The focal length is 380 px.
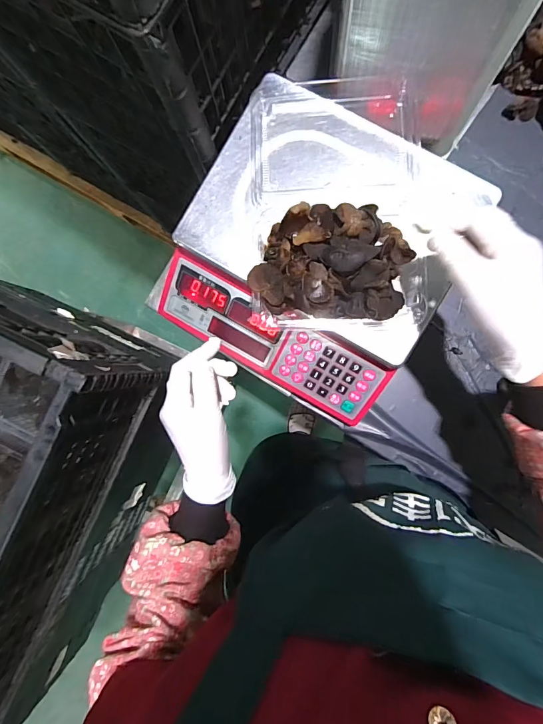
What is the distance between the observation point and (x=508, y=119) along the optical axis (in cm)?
50.4

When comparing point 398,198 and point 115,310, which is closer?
point 398,198

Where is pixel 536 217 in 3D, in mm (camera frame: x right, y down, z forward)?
(348, -190, 503)

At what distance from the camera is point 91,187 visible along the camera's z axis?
121.2cm

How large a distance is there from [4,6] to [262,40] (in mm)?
297

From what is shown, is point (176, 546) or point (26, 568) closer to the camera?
point (176, 546)

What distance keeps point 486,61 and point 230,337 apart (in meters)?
0.391

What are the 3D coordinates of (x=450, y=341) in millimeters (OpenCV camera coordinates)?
(235, -28, 504)

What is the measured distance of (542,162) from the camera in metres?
0.501

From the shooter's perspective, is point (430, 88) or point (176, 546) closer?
point (176, 546)

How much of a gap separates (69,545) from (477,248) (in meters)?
0.535

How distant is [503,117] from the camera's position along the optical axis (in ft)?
1.655

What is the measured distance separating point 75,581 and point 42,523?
0.201 meters

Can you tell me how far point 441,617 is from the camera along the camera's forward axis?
0.720ft

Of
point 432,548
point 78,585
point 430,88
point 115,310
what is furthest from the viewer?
point 115,310

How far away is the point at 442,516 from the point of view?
306 millimetres

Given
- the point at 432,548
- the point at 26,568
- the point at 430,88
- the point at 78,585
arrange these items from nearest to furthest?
the point at 432,548 < the point at 26,568 < the point at 430,88 < the point at 78,585

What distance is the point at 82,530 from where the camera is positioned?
18.78 inches

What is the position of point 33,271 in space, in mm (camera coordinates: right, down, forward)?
(-854, -326, 1376)

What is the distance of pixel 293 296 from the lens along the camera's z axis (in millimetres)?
378

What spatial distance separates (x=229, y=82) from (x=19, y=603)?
65.2 centimetres

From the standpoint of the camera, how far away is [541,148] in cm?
50.2

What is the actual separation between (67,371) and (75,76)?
448 millimetres
